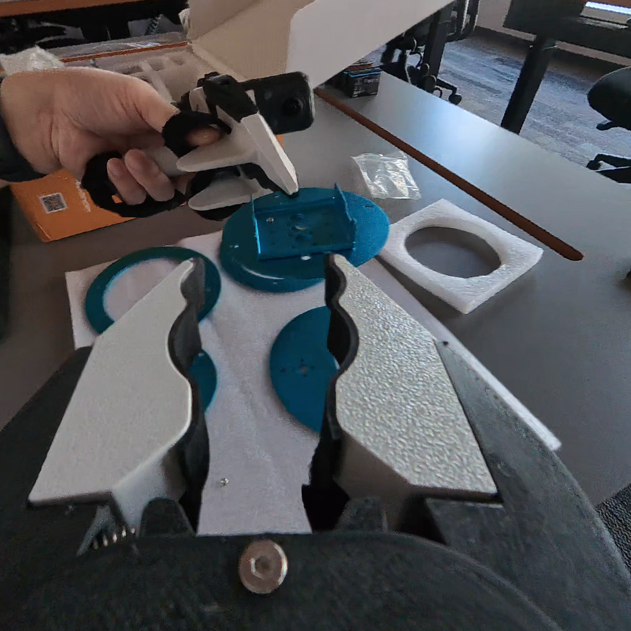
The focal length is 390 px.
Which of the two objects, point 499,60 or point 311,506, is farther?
point 499,60

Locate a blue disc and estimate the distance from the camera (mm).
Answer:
[299, 370], 298 mm

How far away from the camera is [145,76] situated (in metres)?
0.529

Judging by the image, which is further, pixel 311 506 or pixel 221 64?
pixel 221 64

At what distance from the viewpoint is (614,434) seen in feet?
0.953

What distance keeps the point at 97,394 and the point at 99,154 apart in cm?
24.2

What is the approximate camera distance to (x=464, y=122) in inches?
24.49

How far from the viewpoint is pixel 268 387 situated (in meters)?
0.288

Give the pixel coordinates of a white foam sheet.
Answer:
(247,423)

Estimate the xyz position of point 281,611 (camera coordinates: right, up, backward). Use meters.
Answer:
(-0.005, -0.035, -0.048)

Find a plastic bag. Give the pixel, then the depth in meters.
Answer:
(385, 173), 0.491 meters

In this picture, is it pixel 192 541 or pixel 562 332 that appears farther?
pixel 562 332

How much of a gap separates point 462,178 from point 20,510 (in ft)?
1.788

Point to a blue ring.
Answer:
(149,281)

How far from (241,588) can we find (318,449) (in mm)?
216

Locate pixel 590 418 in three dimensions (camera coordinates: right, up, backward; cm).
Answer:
(18.2, -6.9, -29.7)

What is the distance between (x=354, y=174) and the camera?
0.501m

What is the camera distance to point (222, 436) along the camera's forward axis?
0.852ft

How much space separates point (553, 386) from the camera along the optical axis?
0.312m

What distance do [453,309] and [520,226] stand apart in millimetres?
177

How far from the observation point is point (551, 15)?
1184mm
